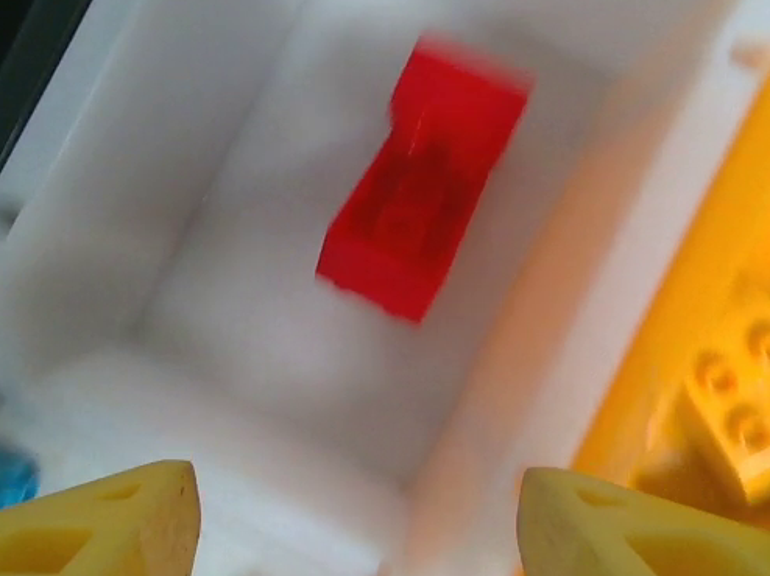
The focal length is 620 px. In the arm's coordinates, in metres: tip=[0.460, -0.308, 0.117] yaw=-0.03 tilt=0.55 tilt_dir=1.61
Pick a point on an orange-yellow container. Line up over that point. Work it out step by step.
Orange-yellow container: at (700, 266)
Where the gripper would land: (371, 414)
Offset right in the image ≈ 0.060 m
Offset up in the image ≈ 0.037 m
Image right, in the arm's axes = (cos(yaw), sin(yaw)) = (cos(-0.03), sin(-0.03)) = (1.000, -0.030)
Image up, in the arm's axes = (-sin(yaw), cos(yaw)) = (0.030, 1.000)
Move = offset right * image right + offset up * image up = 0.060 * (1.000, -0.030) + 0.037 * (0.030, 1.000) = (0.061, 0.035) m
New position = tip + move = (0.460, -0.308) + (0.061, 0.035) = (0.521, -0.273) m
Distance to move = sqrt(0.061^2 + 0.035^2) = 0.070 m
Lined up already (within 0.02 m)? 0.070 >= 0.02, so no
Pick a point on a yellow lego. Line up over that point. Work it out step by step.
Yellow lego: at (766, 414)
Where the gripper would land: (371, 414)
Offset right in the image ≈ 0.103 m
Offset up in the image ≈ 0.004 m
Image right, in the arm's axes = (cos(yaw), sin(yaw)) = (cos(-0.03), sin(-0.03)) = (1.000, -0.030)
Image up, in the arm's axes = (-sin(yaw), cos(yaw)) = (0.030, 1.000)
Move = offset right * image right + offset up * image up = 0.103 * (1.000, -0.030) + 0.004 * (0.030, 1.000) = (0.103, 0.001) m
New position = tip + move = (0.460, -0.308) + (0.103, 0.001) = (0.563, -0.307) m
Distance to move = sqrt(0.103^2 + 0.001^2) = 0.103 m
Lined up already (within 0.02 m)? 0.103 >= 0.02, so no
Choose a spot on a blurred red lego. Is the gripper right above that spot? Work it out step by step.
Blurred red lego: at (420, 179)
Where the gripper would land: (371, 414)
Offset right in the image ≈ 0.014 m
Offset up in the image ≈ 0.066 m
Image right, in the arm's axes = (cos(yaw), sin(yaw)) = (cos(-0.03), sin(-0.03)) = (1.000, -0.030)
Image up, in the arm's axes = (-sin(yaw), cos(yaw)) = (0.030, 1.000)
Move = offset right * image right + offset up * image up = 0.014 * (1.000, -0.030) + 0.066 * (0.030, 1.000) = (0.016, 0.066) m
New position = tip + move = (0.460, -0.308) + (0.016, 0.066) = (0.476, -0.242) m
Distance to move = sqrt(0.016^2 + 0.066^2) = 0.068 m
Lined up (within 0.02 m)? 0.068 >= 0.02, so no
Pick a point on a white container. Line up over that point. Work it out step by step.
White container: at (178, 95)
Where the gripper would land: (371, 414)
Offset right in the image ≈ -0.046 m
Offset up in the image ≈ 0.083 m
Image right, in the arm's axes = (cos(yaw), sin(yaw)) = (cos(-0.03), sin(-0.03)) = (1.000, -0.030)
Image up, in the arm's axes = (-sin(yaw), cos(yaw)) = (0.030, 1.000)
Move = offset right * image right + offset up * image up = -0.046 * (1.000, -0.030) + 0.083 * (0.030, 1.000) = (-0.044, 0.084) m
New position = tip + move = (0.460, -0.308) + (-0.044, 0.084) = (0.416, -0.224) m
Distance to move = sqrt((-0.044)^2 + 0.084^2) = 0.095 m
Lined up already (within 0.02 m)? 0.095 >= 0.02, so no
